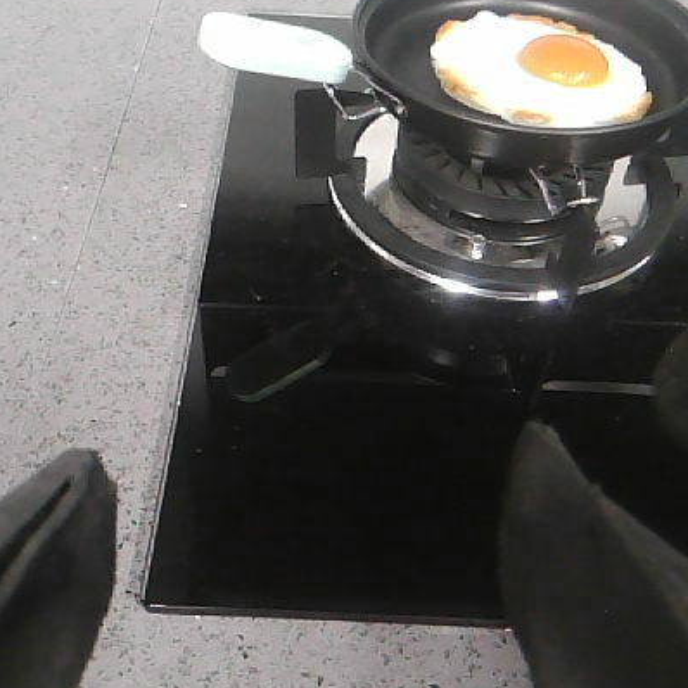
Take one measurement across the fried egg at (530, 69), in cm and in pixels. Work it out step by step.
Physical size ≈ 9.9 cm
Opposite edges: (433, 60), (645, 81)
Size in the image = sqrt((645 - 433)^2 + (81 - 60)^2) = 213 px
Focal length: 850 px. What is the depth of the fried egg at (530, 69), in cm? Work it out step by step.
Distance from the camera = focal length * physical size / size in the image = 850 * 9.9 / 213 = 39.5 cm
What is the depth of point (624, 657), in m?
0.087
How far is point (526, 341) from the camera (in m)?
0.381
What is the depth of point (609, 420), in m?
0.353
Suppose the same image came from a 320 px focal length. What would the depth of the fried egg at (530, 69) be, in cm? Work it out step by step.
Distance from the camera = focal length * physical size / size in the image = 320 * 9.9 / 213 = 14.9 cm
